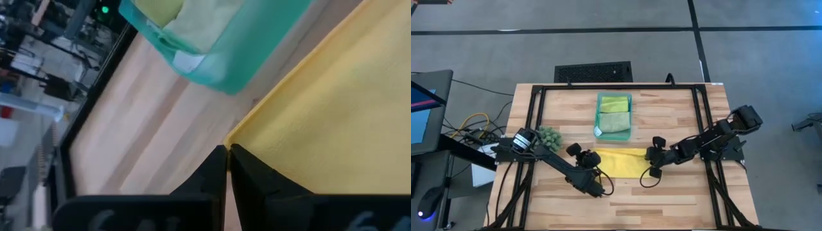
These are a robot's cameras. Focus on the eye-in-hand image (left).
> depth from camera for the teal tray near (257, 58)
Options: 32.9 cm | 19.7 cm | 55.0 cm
19.7 cm
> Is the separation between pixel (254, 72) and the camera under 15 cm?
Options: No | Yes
No
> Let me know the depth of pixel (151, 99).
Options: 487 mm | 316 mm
316 mm
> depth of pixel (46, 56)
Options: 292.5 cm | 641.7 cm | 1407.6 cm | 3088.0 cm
292.5 cm
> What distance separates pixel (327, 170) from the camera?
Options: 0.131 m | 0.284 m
0.131 m
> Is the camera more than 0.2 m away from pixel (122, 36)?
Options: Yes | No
Yes
